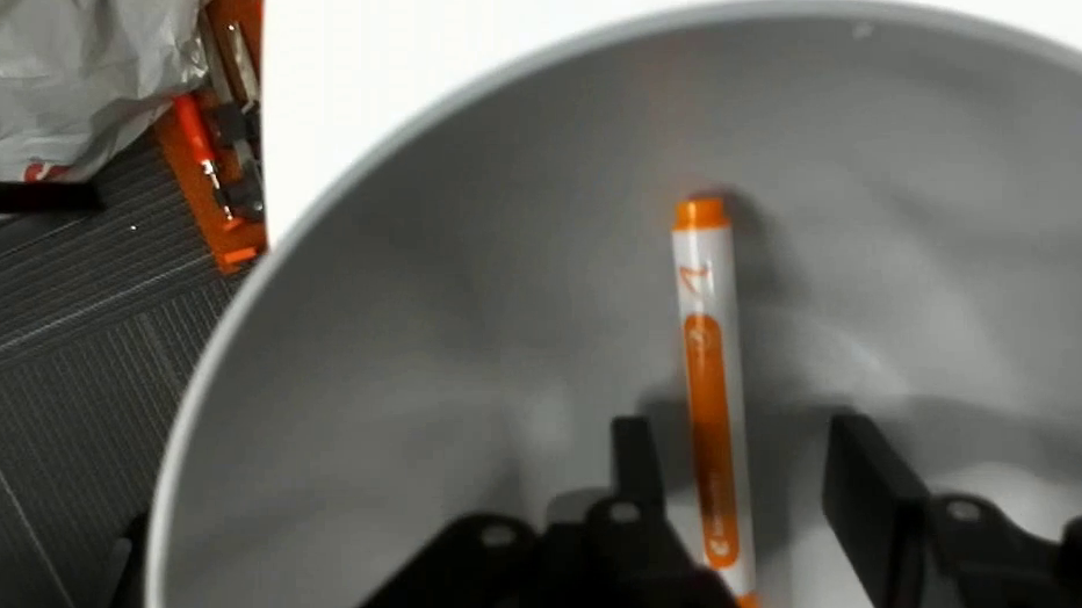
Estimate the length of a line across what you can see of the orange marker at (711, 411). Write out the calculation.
Real span ≈ 1.1 cm
Opposite edges: (687, 414), (744, 408)
Span in the image = sqrt((744 - 687)^2 + (414 - 408)^2) = 57 px
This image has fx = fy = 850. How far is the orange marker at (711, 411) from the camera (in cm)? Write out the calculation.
Depth = focal length * real span / span in the image = 850 * 1.1 / 57 = 16.4 cm
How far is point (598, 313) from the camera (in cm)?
16.6
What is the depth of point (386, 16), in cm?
16.3
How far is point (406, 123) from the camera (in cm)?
9.7
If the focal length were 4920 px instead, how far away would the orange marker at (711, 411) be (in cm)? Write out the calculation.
Depth = focal length * real span / span in the image = 4920 * 1.1 / 57 = 94.9 cm
